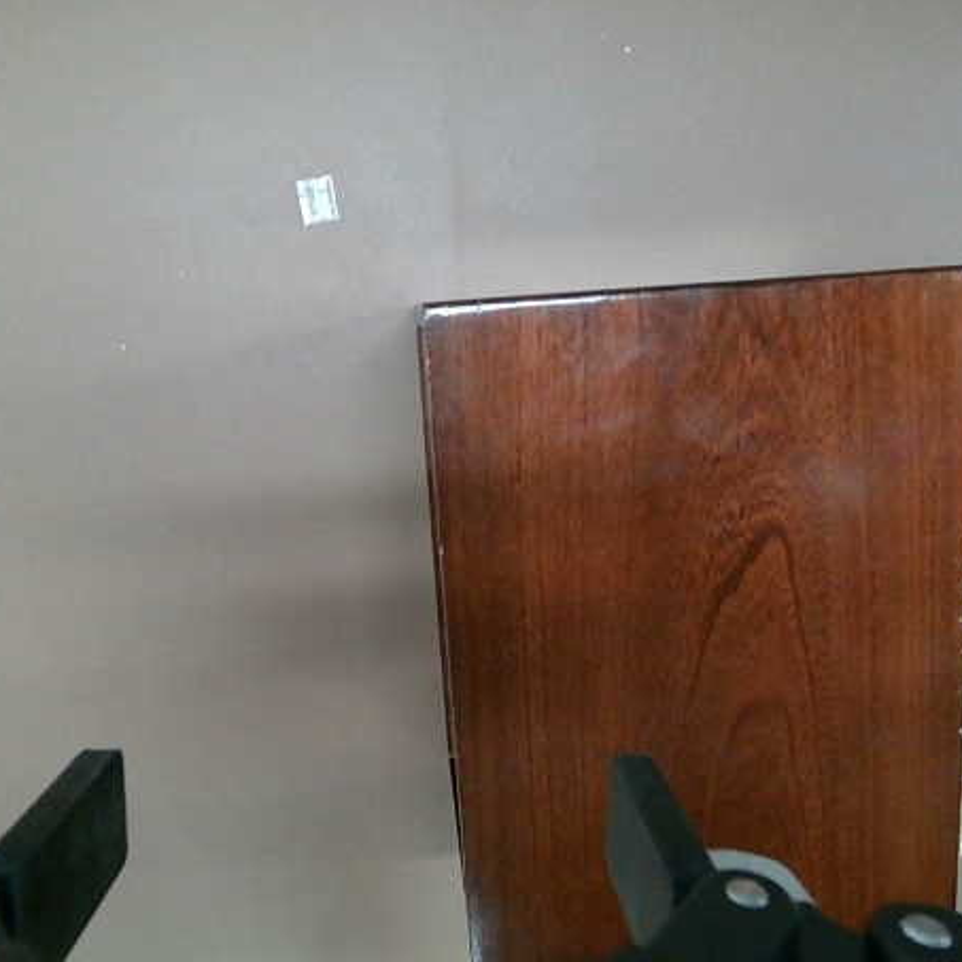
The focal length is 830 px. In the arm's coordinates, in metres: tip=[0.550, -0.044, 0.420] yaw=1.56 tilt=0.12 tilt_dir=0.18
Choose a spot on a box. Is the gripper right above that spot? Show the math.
Box: at (701, 578)
Where the gripper would land: (392, 430)
Offset right in the picture ≈ 0.146 m
Offset up in the picture ≈ -0.039 m
Picture right, in the arm's axes = (cos(yaw), sin(yaw)) = (cos(1.56), sin(1.56)) = (0.011, 1.000)
Picture up, in the arm's axes = (-sin(yaw), cos(yaw)) = (-1.000, 0.011)
Move = offset right * picture right + offset up * picture up = 0.146 * (0.011, 1.000) + (-0.039) * (-1.000, 0.011) = (0.041, 0.146) m
Goal = tip + move = (0.550, -0.044) + (0.041, 0.146) = (0.591, 0.102) m
Length of the move = sqrt(0.041^2 + 0.146^2) = 0.152 m
Lined up (within 0.02 m)? 0.152 >= 0.02, so no
